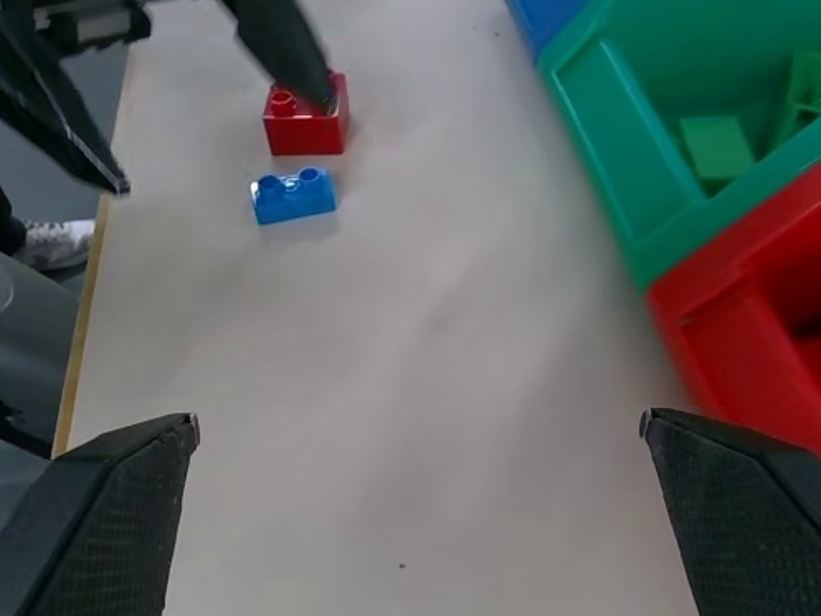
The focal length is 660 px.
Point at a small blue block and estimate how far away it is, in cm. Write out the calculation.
Location: (281, 199)
Edges: (254, 202), (332, 187)
Size in pixels = √((332 - 254)² + (202 - 187)²) = 79 px
Actual size ≈ 3.1 cm
Depth = focal length · actual size / size in pixels = 660 · 3.1 / 79 = 25.9 cm
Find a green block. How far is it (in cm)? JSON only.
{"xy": [716, 141], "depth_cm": 22.1}
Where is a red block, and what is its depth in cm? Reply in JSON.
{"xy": [296, 131], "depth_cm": 26.9}
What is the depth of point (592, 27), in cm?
23.5
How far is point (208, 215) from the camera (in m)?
0.263
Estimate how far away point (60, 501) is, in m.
0.067
